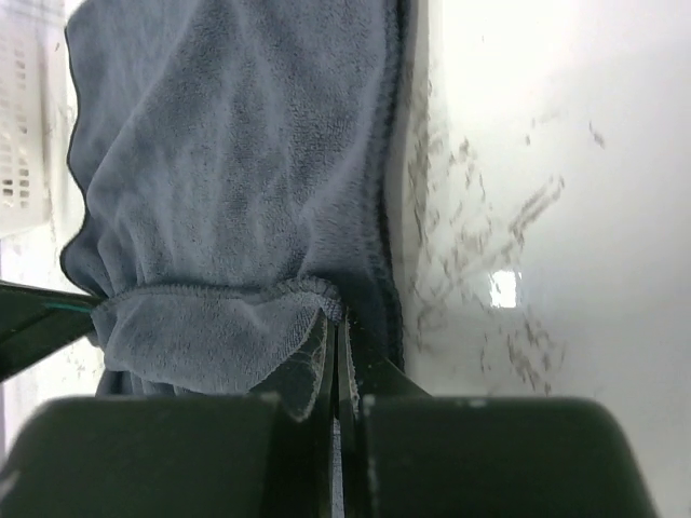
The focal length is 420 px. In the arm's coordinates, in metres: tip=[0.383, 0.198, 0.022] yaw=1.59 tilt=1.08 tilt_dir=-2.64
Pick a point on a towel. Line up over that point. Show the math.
Towel: pixel (229, 146)
Going straight down, the gripper lands at: (351, 317)
Error right in the image ≈ -0.071 m
Error up in the image ≈ 0.076 m
Image right, in the arm's axes = (cos(yaw), sin(yaw)) = (cos(1.59), sin(1.59)) = (-0.019, 1.000)
Image up, in the arm's axes = (-sin(yaw), cos(yaw)) = (-1.000, -0.019)
Move = error right × image right + error up × image up = -0.071 × (-0.019, 1.000) + 0.076 × (-1.000, -0.019) = (-0.075, -0.072) m
Target = tip + move = (0.383, 0.198) + (-0.075, -0.072) = (0.308, 0.126) m
Length of the move = √((-0.075)² + (-0.072)²) = 0.104 m
Already lined up (within 0.02 m)? 0.104 ≥ 0.02, so no
